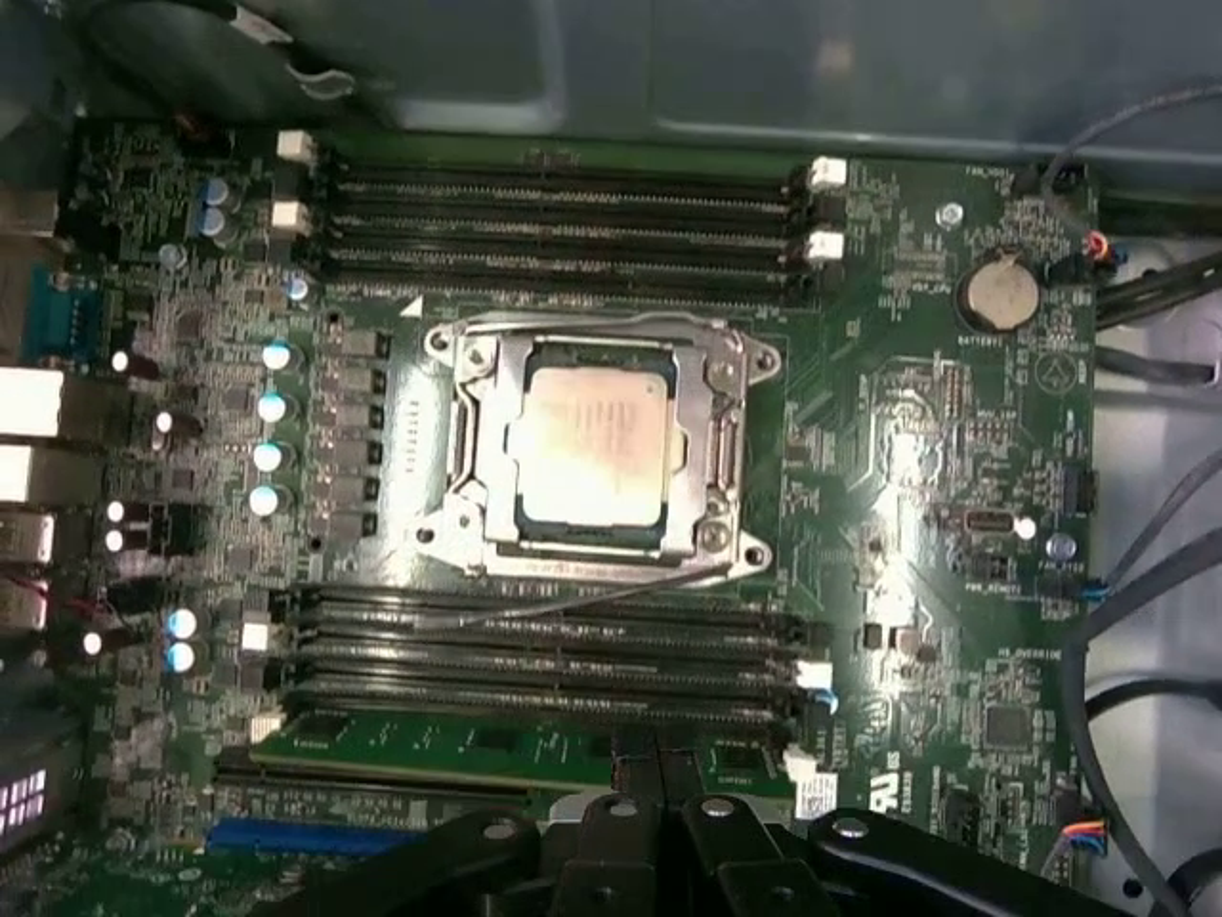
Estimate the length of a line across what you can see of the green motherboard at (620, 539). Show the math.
Physical span ≈ 25.6 cm
Edge pixels: (200, 523), (1087, 557)
Apparent span = √((1087 - 200)² + (557 - 523)²) = 888 px
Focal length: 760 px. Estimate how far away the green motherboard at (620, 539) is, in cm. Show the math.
Depth = focal length · physical span / apparent span = 760 · 25.6 / 888 = 21.9 cm
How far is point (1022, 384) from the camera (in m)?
0.218
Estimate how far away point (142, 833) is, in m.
0.214
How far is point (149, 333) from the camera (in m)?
0.222
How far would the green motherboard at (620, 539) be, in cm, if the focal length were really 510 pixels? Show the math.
Depth = focal length · physical span / apparent span = 510 · 25.6 / 888 = 14.7 cm
